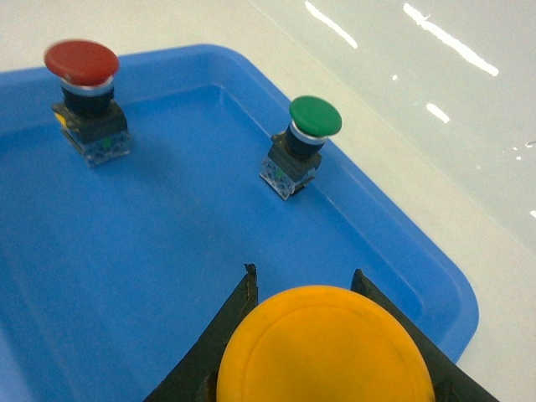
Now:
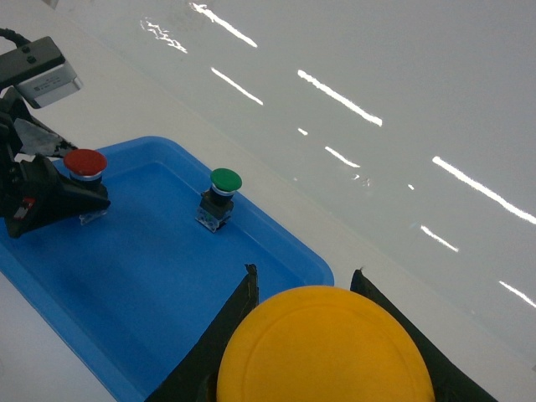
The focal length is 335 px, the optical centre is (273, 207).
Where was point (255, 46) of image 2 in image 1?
out of view
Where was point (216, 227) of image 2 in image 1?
[290, 192]
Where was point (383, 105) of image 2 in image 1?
out of view
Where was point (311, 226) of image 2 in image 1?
[433, 205]
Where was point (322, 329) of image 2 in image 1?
moved
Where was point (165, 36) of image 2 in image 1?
out of view
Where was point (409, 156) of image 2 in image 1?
out of view
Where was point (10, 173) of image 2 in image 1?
moved
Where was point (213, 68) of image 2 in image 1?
out of view
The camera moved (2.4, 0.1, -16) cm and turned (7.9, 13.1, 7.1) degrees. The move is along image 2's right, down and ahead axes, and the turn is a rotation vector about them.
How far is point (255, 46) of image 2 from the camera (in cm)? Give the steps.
Same point in image 1: out of view, so can't triangulate
Depth by eye ≈ 58.5 cm
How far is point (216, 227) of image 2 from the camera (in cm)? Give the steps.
Same point in image 1: (290, 192)
Lens distortion: small
Corrected for the turn = (290, 192) rotated by (-7.9, -13.1, -7.1) degrees = (214, 241)
Disparity in y = 241 - 227 = 14 px
Pixels from centre = 241 - 207 = 34 px
Depth = (focal length × move down - pixels from centre × move ahead) / disparity = (335 × 0.1 - 34 × (-16)) / 14 = (33.5 - (-544)) / 14 = 577.5 / 14 = 41.2 cm
